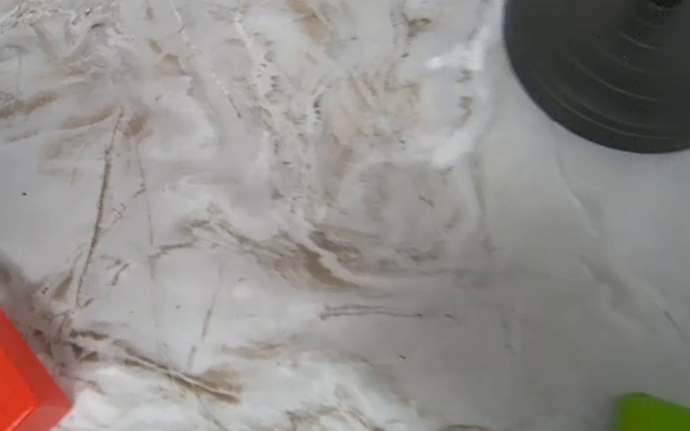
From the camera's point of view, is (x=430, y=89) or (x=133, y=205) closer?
(x=133, y=205)

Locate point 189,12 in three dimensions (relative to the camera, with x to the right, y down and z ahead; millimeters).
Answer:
(-80, -95, 278)

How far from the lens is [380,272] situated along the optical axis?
23.7 cm

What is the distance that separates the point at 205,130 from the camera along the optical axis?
257mm

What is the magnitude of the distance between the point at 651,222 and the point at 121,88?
0.244m

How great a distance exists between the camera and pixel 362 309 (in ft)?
0.760

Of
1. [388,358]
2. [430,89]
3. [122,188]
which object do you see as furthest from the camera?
[430,89]

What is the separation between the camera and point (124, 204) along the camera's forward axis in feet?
0.800

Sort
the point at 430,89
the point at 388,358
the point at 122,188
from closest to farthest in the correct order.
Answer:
the point at 388,358 → the point at 122,188 → the point at 430,89

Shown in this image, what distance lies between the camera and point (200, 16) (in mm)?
277

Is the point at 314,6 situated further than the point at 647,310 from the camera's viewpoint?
Yes

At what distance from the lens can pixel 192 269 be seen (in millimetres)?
235

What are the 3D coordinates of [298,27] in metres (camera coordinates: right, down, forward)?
(-0.025, -0.085, 0.276)

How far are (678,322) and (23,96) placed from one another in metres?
0.306

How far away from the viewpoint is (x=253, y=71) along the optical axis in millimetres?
268

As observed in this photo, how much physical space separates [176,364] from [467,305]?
0.404 feet

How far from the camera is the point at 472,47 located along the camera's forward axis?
0.900ft

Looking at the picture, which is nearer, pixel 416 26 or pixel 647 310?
pixel 647 310

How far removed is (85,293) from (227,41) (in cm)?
13.3

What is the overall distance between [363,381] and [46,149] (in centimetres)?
17.9

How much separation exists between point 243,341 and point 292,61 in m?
0.128

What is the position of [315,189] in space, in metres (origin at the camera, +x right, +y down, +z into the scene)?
(-0.015, -0.010, 0.249)

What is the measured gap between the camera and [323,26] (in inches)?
10.89
